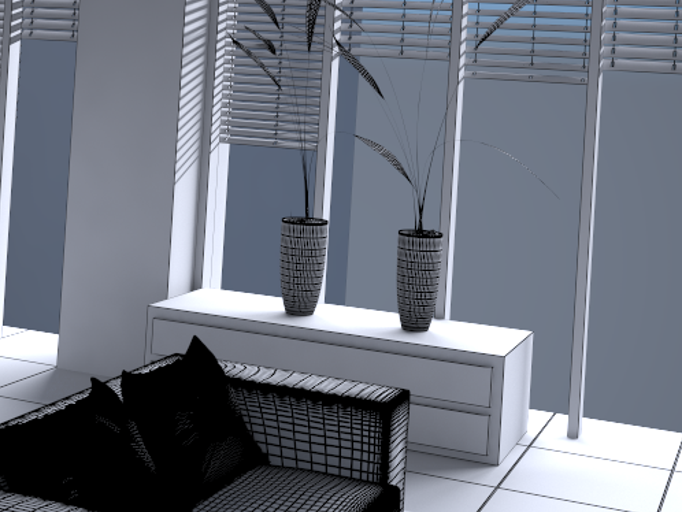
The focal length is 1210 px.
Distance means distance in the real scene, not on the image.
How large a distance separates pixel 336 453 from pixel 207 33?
9.10 ft

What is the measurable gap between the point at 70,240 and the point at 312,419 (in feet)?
8.50

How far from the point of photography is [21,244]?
511 inches

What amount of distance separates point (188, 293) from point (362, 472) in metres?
2.28

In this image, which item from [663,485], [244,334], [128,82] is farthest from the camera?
[128,82]

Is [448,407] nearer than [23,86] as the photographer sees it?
Yes

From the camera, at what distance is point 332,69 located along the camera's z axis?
19.1 feet

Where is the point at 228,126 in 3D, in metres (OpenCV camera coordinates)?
(-0.58, -0.66, 6.20)

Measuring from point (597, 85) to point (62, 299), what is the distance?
2857mm

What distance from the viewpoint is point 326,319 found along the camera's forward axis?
18.4 ft

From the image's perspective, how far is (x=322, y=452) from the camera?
13.0 feet

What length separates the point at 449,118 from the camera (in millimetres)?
5643

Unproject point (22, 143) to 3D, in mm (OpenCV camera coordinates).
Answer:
(-3381, -1194, 12764)

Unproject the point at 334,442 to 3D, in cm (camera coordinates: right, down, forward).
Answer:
(-2, 58, 395)

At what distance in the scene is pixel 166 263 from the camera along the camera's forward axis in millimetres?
5959

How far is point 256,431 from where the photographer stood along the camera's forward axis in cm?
405

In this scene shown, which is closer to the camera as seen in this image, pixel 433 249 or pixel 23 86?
pixel 433 249

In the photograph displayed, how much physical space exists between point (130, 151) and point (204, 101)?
0.45m

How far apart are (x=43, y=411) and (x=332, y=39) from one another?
9.17 feet

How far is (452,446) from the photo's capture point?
5195 mm

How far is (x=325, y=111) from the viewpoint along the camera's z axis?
19.2 feet

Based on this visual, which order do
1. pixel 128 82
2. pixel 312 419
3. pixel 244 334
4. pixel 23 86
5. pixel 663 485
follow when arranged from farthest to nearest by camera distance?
1. pixel 23 86
2. pixel 128 82
3. pixel 244 334
4. pixel 663 485
5. pixel 312 419

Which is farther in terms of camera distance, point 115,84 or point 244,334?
point 115,84
